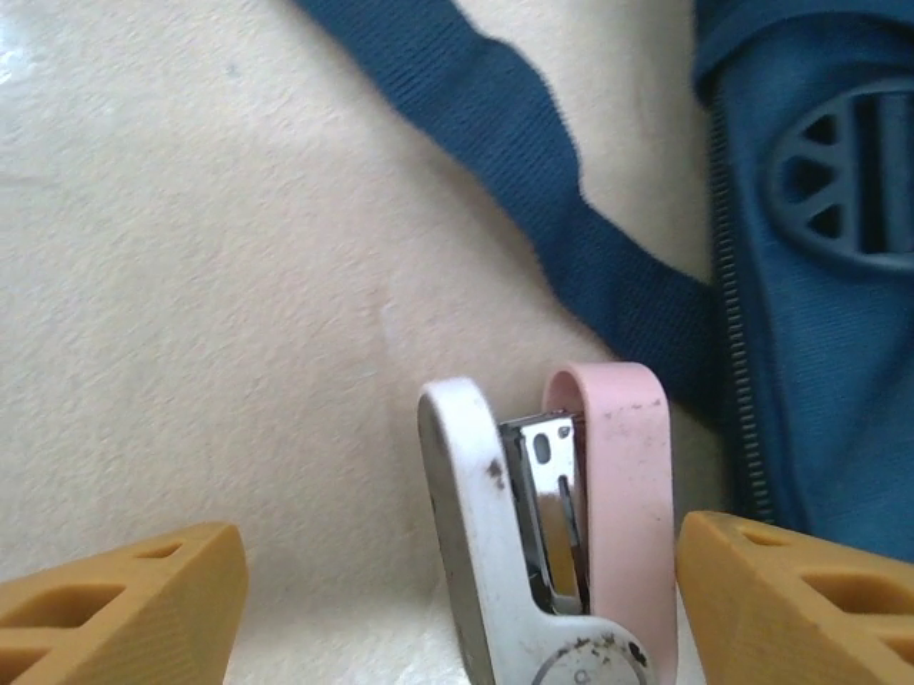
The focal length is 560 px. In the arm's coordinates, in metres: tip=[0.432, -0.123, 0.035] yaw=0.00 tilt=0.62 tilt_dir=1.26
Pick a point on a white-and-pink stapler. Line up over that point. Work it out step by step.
White-and-pink stapler: at (550, 543)
Going straight down, the gripper lands at: (455, 541)
Offset right in the image ≈ 0.013 m
Offset up in the image ≈ 0.001 m
Image right, in the arm's axes = (cos(yaw), sin(yaw)) = (cos(0.00), sin(0.00)) = (1.000, 0.000)
Image up, in the arm's axes = (-sin(yaw), cos(yaw)) = (0.000, 1.000)
Move = offset right × image right + offset up × image up = 0.013 × (1.000, 0.000) + 0.001 × (0.000, 1.000) = (0.013, 0.001) m
Goal = tip + move = (0.432, -0.123) + (0.013, 0.001) = (0.445, -0.122) m
Length of the move = √(0.013² + 0.001²) = 0.013 m
Lined up to begin with (within 0.02 m)? 0.013 < 0.02, so yes
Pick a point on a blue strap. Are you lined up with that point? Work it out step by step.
Blue strap: at (529, 186)
Going straight down, the gripper lands at: (455, 541)
Offset right in the image ≈ 0.016 m
Offset up in the image ≈ 0.067 m
Image right, in the arm's axes = (cos(yaw), sin(yaw)) = (cos(0.00), sin(0.00)) = (1.000, 0.000)
Image up, in the arm's axes = (-sin(yaw), cos(yaw)) = (0.000, 1.000)
Move = offset right × image right + offset up × image up = 0.016 × (1.000, 0.000) + 0.067 × (0.000, 1.000) = (0.016, 0.067) m
Goal = tip + move = (0.432, -0.123) + (0.016, 0.067) = (0.448, -0.056) m
Length of the move = √(0.016² + 0.067²) = 0.069 m
Lined up (within 0.02 m)? 0.069 ≥ 0.02, so no
